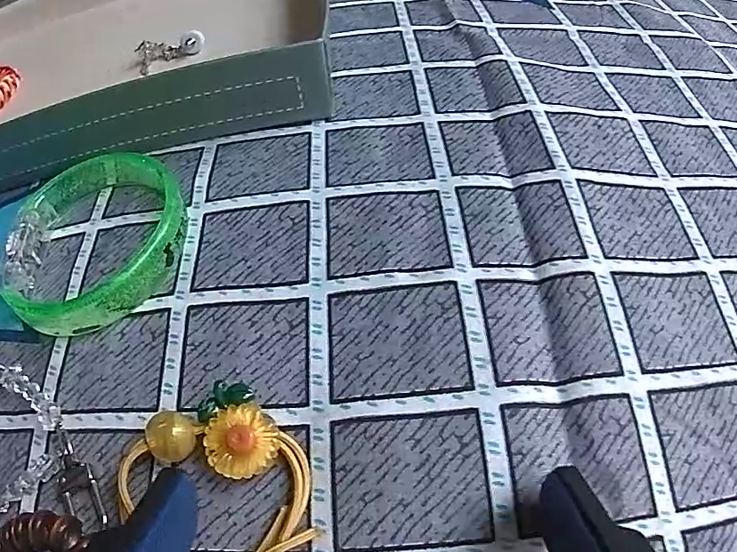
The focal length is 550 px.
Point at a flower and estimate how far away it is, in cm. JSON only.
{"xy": [239, 439], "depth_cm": 12.8}
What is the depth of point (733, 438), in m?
0.125
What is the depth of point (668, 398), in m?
0.133
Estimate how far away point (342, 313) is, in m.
0.156
